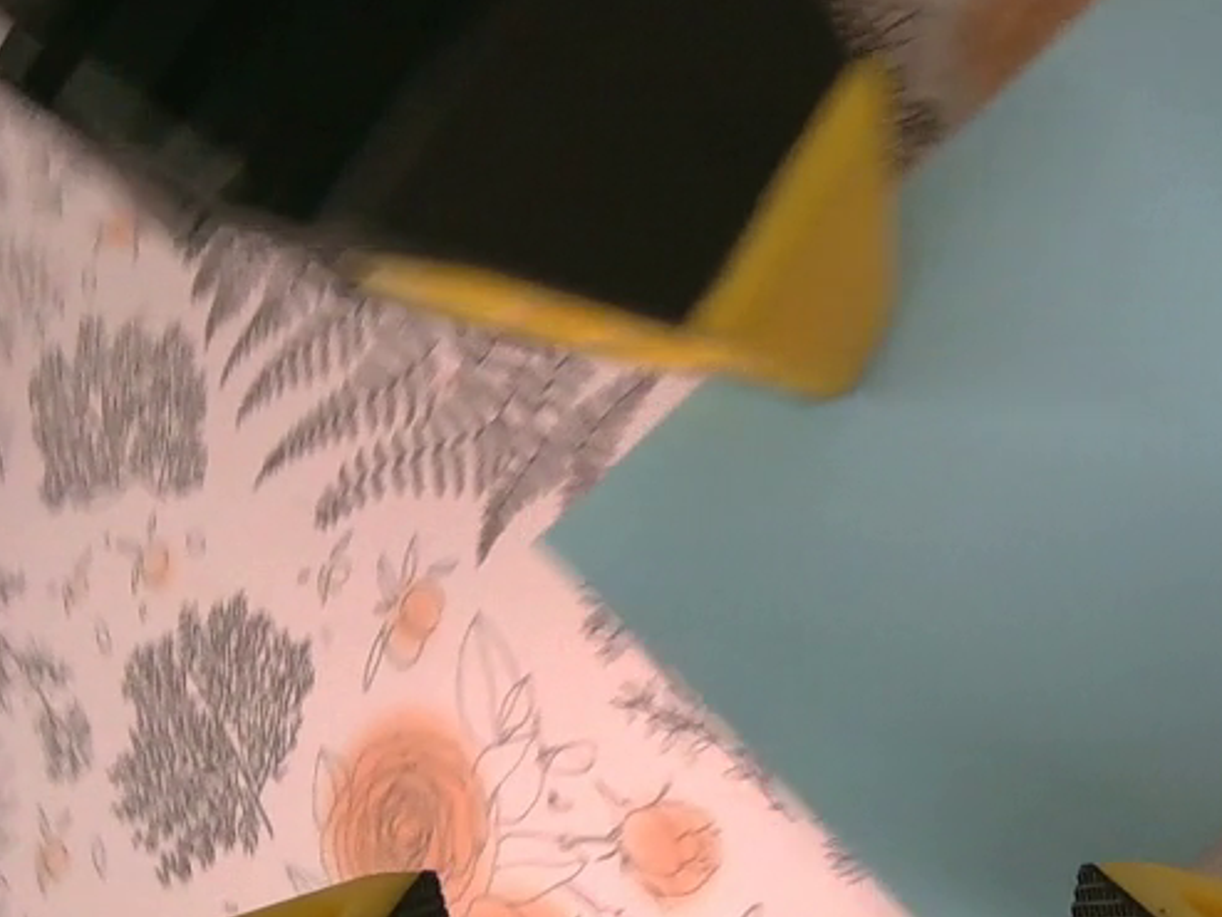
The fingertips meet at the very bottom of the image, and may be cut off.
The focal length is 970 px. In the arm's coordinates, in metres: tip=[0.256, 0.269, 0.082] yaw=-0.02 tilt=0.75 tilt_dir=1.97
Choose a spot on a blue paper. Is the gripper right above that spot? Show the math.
Blue paper: pixel (1181, 457)
Spot straight below the gripper: (910, 858)
Gap right in the picture: about 0.046 m
Gap up in the picture: about 0.061 m
Picture right, in the arm's axes = (cos(yaw), sin(yaw)) = (cos(-0.02), sin(-0.02)) = (1.000, -0.020)
Picture up, in the arm's axes = (-sin(yaw), cos(yaw)) = (0.020, 1.000)
Move = gap right * picture right + gap up * picture up = 0.046 * (1.000, -0.020) + 0.061 * (0.020, 1.000) = (0.047, 0.060) m
Target = tip + move = (0.256, 0.269) + (0.047, 0.060) = (0.303, 0.329) m
Distance to move = sqrt(0.047^2 + 0.060^2) = 0.076 m
Lined up (within 0.02 m)? 0.076 >= 0.02, so no
